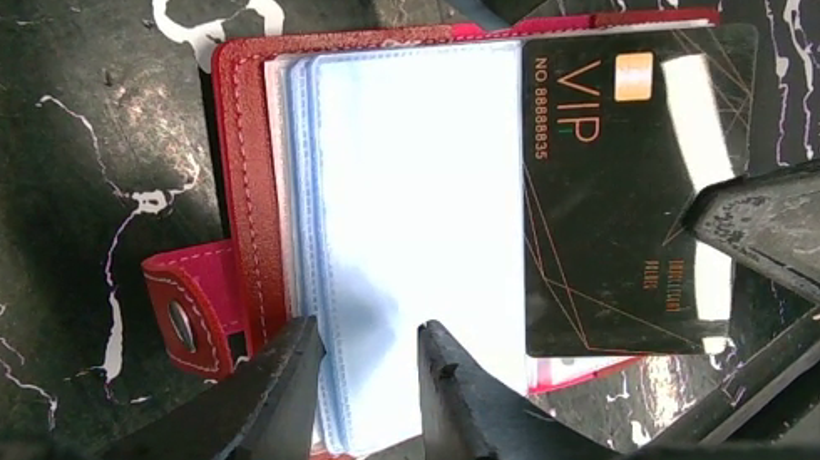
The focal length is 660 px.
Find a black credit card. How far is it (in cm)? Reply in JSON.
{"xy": [636, 117], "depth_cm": 15.8}
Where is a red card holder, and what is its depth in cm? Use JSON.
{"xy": [216, 290], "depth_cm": 13.9}
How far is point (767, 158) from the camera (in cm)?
22.8
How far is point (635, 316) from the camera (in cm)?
17.2
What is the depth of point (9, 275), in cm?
12.6
